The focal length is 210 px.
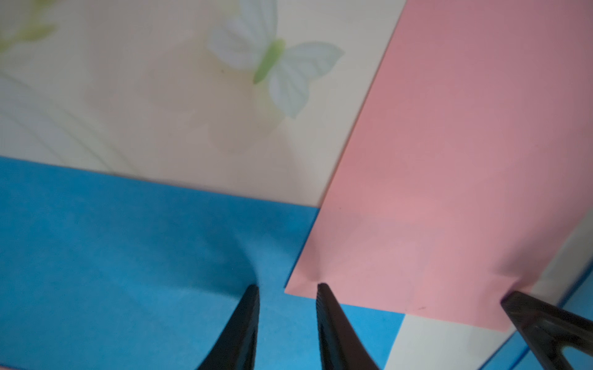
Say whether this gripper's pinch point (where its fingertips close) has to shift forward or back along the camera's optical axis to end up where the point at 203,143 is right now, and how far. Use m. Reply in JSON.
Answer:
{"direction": "back", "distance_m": 0.018}

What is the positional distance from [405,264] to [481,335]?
10.9cm

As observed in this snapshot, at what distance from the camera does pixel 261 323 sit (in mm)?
106

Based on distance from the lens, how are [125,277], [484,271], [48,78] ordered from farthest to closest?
[484,271]
[125,277]
[48,78]

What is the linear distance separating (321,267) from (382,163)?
0.06m

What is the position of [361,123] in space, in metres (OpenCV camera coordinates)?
(0.030, -0.022, 0.089)

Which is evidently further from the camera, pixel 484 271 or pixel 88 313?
pixel 484 271

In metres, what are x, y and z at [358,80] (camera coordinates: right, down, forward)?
(0.027, -0.037, 0.083)

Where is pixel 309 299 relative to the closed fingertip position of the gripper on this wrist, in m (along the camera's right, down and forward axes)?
(0.009, 0.009, 0.014)

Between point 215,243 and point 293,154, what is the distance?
0.158 feet

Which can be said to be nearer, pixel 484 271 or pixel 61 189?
pixel 61 189

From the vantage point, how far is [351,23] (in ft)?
0.25

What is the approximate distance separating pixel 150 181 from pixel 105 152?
16 millimetres

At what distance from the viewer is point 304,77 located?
0.258 ft

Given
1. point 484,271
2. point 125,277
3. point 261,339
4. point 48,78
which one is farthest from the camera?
point 484,271

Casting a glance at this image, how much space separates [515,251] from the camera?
0.447 feet

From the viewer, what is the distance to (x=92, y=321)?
8.5cm

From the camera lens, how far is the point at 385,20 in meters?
0.08

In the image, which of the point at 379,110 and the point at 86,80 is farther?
the point at 379,110

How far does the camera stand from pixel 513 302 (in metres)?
0.14

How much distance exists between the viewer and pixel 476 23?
0.09 metres

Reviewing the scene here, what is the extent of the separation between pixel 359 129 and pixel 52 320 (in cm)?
14.3

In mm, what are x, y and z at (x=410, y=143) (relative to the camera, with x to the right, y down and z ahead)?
(55, -16, 96)

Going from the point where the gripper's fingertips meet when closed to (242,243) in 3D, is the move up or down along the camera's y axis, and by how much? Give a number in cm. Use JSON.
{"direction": "up", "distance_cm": 2.4}

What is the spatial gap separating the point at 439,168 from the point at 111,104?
0.456ft

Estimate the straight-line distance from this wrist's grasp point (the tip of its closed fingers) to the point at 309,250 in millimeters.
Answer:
21

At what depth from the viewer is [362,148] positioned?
92 mm
